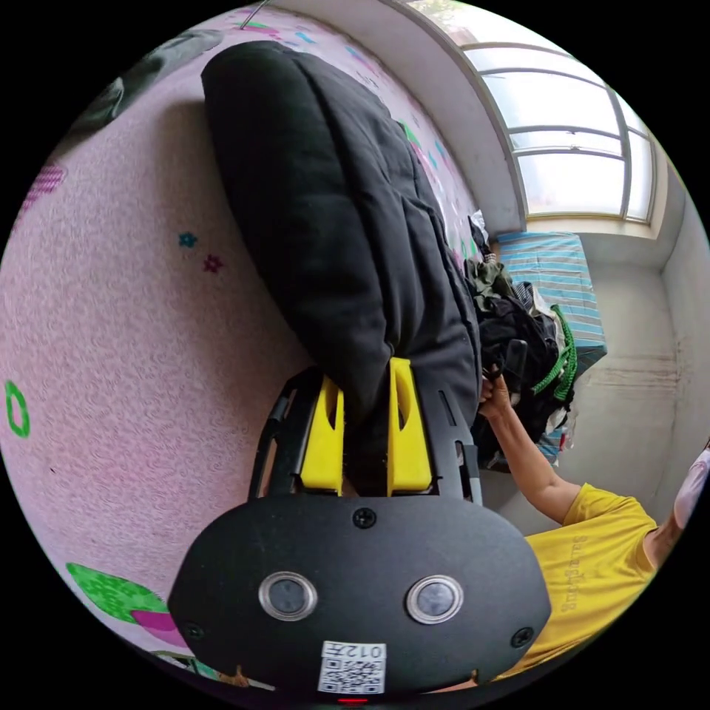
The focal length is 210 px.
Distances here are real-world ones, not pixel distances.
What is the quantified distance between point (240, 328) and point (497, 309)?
1016 mm

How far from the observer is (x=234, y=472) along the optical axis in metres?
0.167

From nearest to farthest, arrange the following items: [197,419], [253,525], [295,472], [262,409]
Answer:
1. [253,525]
2. [295,472]
3. [197,419]
4. [262,409]

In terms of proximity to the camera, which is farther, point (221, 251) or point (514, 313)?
point (514, 313)

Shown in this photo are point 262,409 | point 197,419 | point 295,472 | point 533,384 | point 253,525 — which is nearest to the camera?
point 253,525

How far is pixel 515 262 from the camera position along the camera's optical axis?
1.776m

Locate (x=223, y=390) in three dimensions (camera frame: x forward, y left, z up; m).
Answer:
(0.166, 0.123, -0.027)

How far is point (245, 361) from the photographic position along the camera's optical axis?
0.596 ft

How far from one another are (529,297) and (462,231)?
0.510m

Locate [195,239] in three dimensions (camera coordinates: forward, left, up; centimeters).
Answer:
(13.5, 14.9, 11.2)

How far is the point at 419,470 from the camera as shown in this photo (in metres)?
0.065

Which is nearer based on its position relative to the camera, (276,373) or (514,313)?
(276,373)

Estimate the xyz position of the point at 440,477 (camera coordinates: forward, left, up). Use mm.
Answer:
(62, -29, -40)

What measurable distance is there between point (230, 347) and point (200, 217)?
0.436 ft

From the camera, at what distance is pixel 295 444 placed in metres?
0.073

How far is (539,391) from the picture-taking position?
77.2 centimetres

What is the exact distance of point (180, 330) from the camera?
0.136 m

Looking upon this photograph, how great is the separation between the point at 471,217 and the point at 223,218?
1623 millimetres

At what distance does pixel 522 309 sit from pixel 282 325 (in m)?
1.068

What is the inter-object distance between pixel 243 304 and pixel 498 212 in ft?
9.001

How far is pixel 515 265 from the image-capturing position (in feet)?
5.802

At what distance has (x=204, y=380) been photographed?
0.153m

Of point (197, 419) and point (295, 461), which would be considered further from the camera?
point (197, 419)
